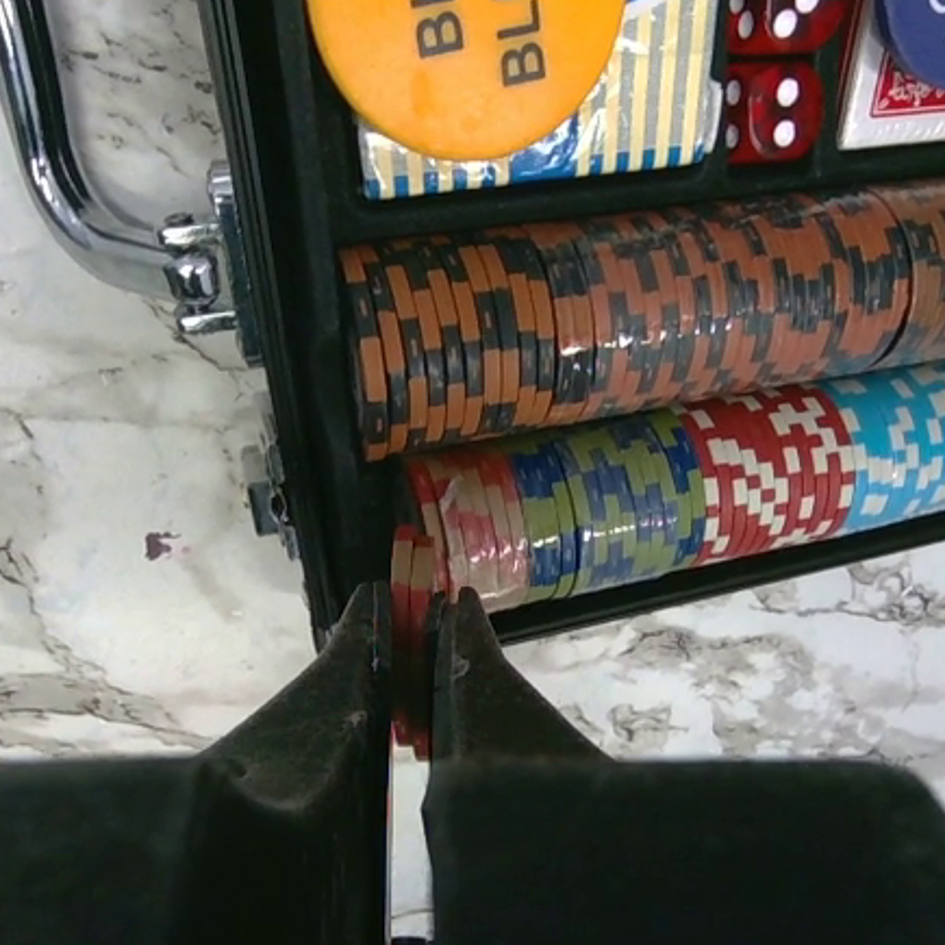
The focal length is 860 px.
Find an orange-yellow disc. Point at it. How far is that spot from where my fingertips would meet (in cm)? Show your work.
Where the fingertips would meet: at (433, 606), depth: about 14.9 cm
Orange-yellow disc: at (463, 64), depth: about 12.8 cm
Forward = object depth - fingertip depth = 12.8 - 14.9 = -2.1 cm
Right of the fingertips: about 0.5 cm
Down from the fingertips: about -8.4 cm
Straight-line distance = sqrt(forward^2 + right^2 + down^2) = sqrt((-2.1)^2 + 0.5^2 + (-8.4)^2) = 8.7 cm
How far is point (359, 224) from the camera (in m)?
0.150
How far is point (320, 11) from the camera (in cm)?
11.9
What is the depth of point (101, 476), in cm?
19.0
